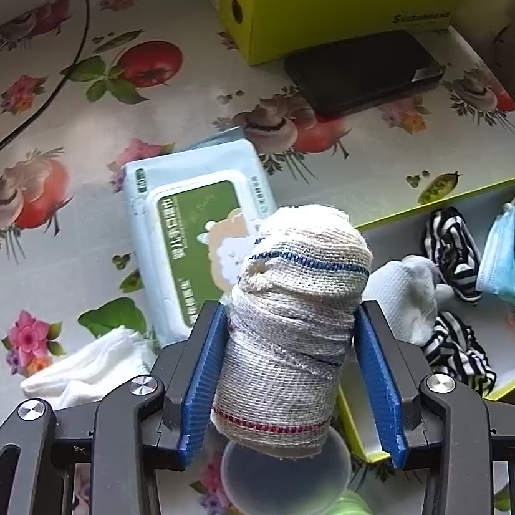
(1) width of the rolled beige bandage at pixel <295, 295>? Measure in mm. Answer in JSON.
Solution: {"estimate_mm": 38}
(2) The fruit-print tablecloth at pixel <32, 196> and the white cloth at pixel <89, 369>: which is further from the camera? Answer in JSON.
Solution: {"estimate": "fruit-print tablecloth"}
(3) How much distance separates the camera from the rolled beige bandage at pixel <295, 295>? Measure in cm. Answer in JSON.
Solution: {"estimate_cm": 10.7}
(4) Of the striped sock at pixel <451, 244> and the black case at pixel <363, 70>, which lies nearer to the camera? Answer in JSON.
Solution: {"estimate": "striped sock"}
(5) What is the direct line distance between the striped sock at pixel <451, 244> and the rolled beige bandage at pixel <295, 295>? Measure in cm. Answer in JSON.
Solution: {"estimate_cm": 20.3}
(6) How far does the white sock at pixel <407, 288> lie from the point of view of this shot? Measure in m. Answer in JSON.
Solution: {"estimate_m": 0.225}
